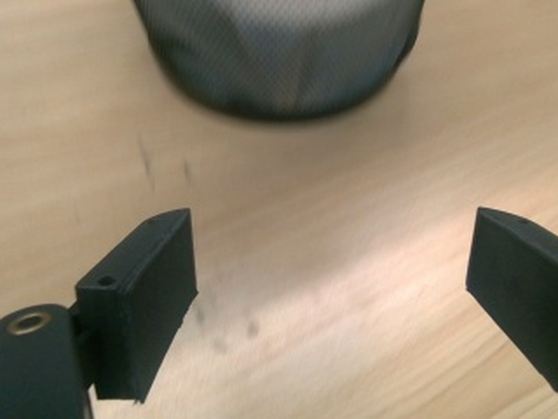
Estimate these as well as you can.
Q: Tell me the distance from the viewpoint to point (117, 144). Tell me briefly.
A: The depth is 235 mm.
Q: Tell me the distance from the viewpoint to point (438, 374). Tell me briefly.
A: The depth is 168 mm.
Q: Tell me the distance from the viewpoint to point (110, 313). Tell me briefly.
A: The depth is 66 mm.
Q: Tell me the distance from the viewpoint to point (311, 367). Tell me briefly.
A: The depth is 168 mm.
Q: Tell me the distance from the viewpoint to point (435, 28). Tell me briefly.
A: The depth is 315 mm.
